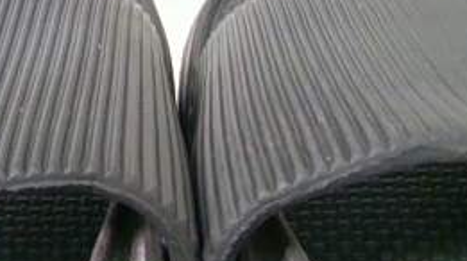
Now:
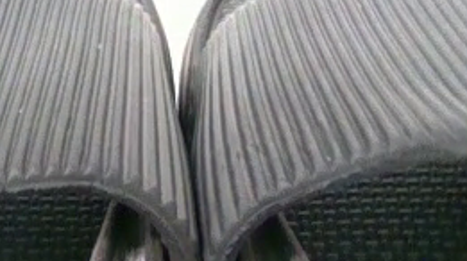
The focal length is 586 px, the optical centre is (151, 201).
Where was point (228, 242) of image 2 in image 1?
moved
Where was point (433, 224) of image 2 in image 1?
moved
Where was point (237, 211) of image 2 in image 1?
moved
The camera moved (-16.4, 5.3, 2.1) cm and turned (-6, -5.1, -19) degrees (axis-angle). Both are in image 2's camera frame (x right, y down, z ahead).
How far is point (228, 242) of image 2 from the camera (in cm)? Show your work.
Match in image 1: it moved, so can't triangulate
Depth by eye ≈ 7.7 cm
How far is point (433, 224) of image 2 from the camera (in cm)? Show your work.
Match in image 1: it moved, so can't triangulate
Depth by eye ≈ 11.3 cm
